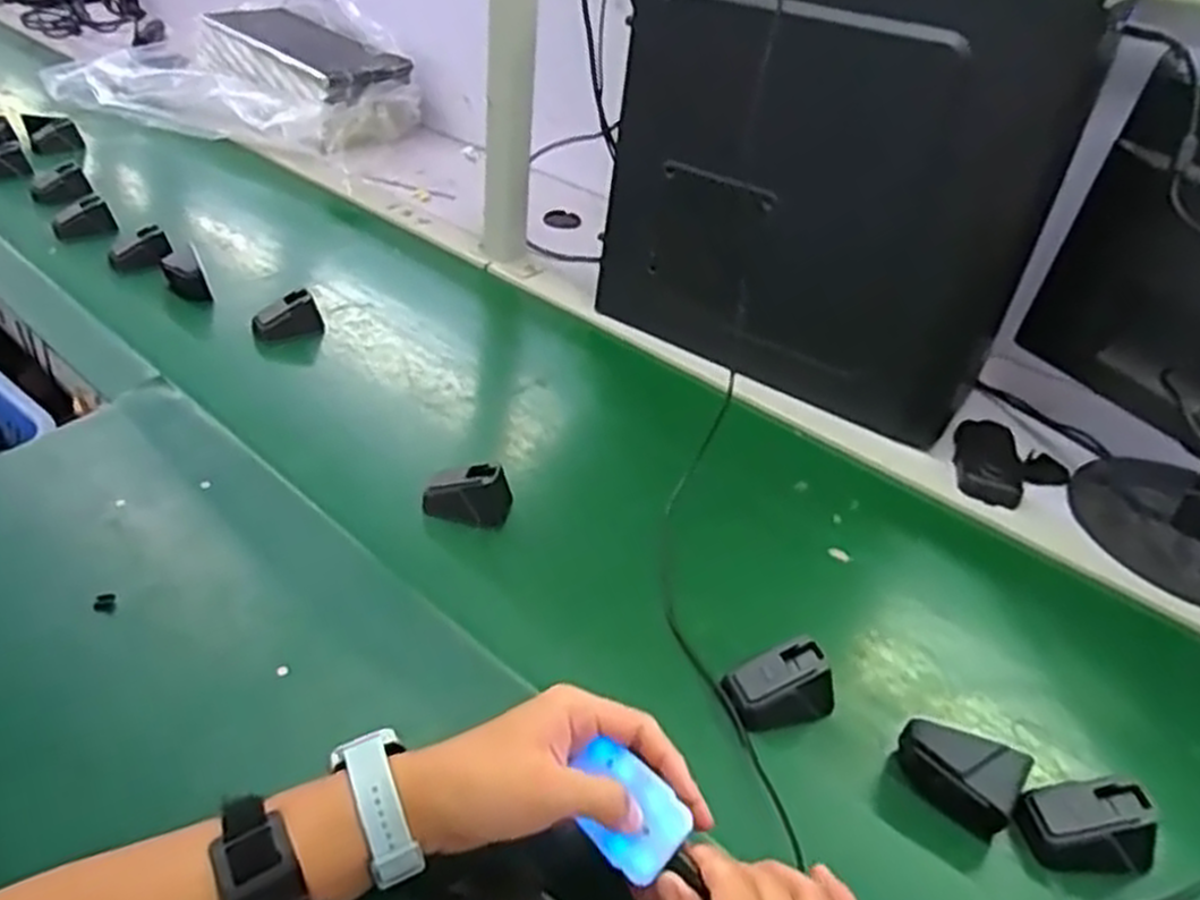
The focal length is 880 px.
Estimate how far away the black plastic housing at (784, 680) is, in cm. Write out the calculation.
Edge pixels: (733, 709), (831, 670)
Real size ≈ 6.9 cm
Apparent size = √((831 - 733)² + (709 - 670)²) = 105 px
Distance = focal length × real size / apparent size = 880 × 6.9 / 105 = 57.8 cm
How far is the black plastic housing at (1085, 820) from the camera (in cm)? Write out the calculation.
Edge pixels: (1013, 820), (1157, 820)
Real size ≈ 8.3 cm
Apparent size = 1157 - 1013 = 144 px
Distance = focal length × real size / apparent size = 880 × 8.3 / 144 = 50.7 cm
